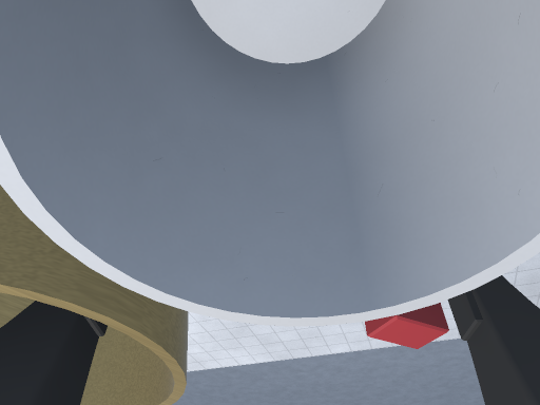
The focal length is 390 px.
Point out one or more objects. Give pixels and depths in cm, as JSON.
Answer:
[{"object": "block", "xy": [410, 327], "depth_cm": 21.3}]

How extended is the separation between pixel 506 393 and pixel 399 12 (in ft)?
0.303

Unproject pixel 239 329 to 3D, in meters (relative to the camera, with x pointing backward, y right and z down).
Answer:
(-0.269, -0.021, 0.089)

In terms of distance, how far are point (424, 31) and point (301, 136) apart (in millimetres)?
36

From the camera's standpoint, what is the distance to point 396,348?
224.5 centimetres

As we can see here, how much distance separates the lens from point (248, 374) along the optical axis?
2.573m

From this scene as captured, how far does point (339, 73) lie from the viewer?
0.113m

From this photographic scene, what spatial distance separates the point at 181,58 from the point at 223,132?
0.022 metres

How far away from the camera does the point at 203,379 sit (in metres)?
2.642

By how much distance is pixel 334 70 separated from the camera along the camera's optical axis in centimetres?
11.6

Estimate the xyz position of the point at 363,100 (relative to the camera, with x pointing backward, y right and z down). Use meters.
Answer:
(-0.098, 0.024, -0.026)

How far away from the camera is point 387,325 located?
0.212 m

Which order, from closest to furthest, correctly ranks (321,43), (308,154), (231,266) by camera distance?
(231,266) < (308,154) < (321,43)

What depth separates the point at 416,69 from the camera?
85mm

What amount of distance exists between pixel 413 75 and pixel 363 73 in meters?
0.022

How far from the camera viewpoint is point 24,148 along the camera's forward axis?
4.2cm

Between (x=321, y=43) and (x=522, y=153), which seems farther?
(x=321, y=43)

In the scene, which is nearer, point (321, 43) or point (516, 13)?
point (516, 13)
